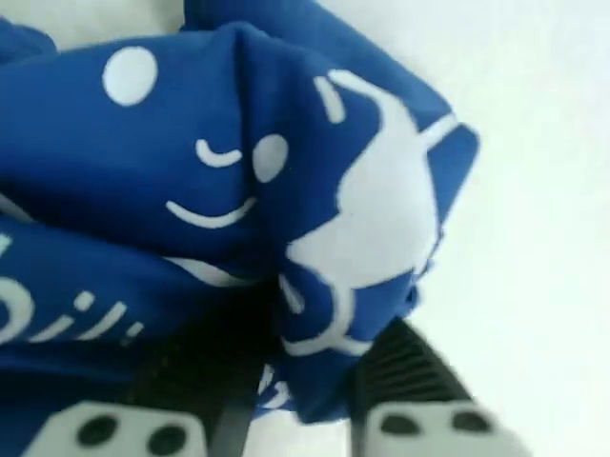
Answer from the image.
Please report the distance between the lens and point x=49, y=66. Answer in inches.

4

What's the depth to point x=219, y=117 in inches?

4

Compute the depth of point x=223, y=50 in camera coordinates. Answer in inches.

4

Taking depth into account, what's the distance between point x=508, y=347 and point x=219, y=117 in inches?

5

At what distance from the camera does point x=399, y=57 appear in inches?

5

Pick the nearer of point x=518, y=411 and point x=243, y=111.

point x=243, y=111

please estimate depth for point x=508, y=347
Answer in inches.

6

